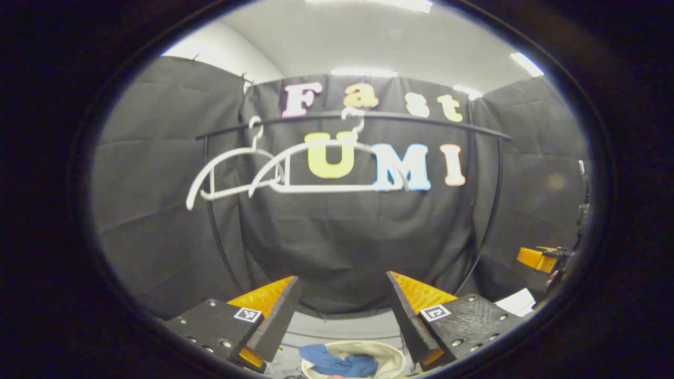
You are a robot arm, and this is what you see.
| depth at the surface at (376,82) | 92.4 cm |
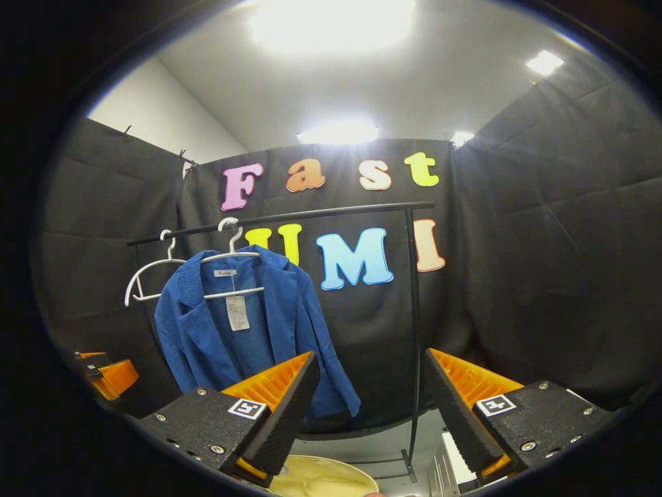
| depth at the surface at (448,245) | 106.7 cm |
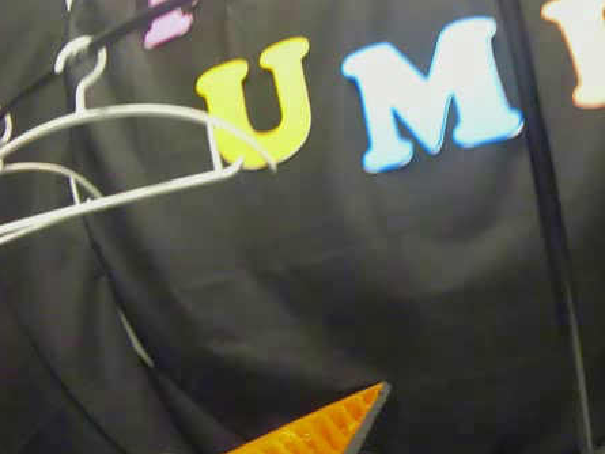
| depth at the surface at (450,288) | 91.5 cm |
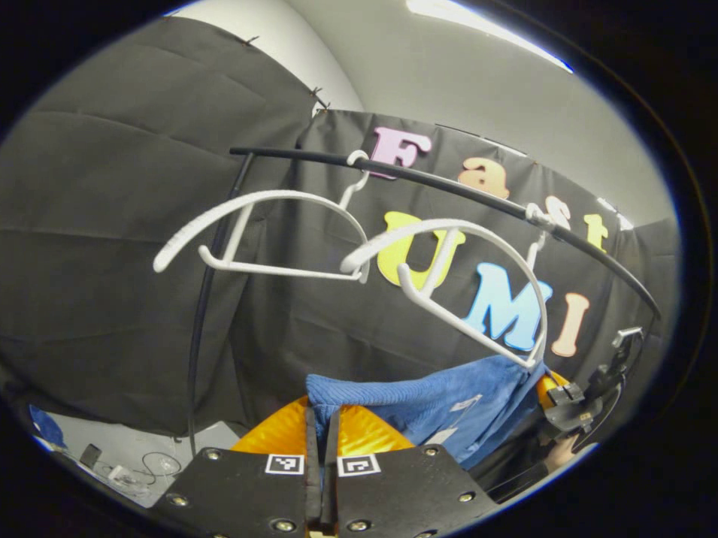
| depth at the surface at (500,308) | 79.5 cm |
